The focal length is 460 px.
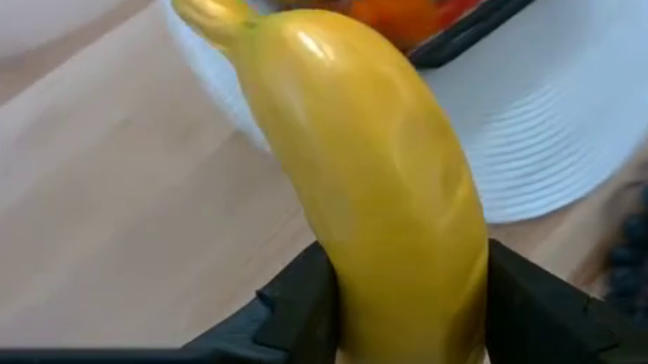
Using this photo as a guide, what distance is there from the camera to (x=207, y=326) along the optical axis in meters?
0.249

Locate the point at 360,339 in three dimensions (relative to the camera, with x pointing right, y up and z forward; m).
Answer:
(0.008, -0.033, 0.095)

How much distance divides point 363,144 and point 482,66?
242 millimetres

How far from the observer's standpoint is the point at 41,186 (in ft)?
0.817

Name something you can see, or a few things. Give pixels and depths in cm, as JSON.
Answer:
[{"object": "yellow banana", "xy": [371, 166], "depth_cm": 8.5}]

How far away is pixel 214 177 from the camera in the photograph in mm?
262

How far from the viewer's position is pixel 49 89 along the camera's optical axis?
257 mm

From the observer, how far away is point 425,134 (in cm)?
8.7

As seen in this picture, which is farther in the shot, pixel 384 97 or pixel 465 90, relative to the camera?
pixel 465 90

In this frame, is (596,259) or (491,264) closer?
(491,264)

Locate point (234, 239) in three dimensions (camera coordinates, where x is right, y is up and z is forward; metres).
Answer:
(-0.049, -0.032, 0.258)

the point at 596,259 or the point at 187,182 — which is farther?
the point at 596,259

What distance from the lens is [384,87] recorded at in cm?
8.6

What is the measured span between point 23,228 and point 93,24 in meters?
0.115

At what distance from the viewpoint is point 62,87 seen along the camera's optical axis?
10.17 inches

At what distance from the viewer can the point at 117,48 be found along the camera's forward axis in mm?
266

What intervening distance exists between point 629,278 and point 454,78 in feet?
0.547

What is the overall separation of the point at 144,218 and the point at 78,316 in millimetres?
57
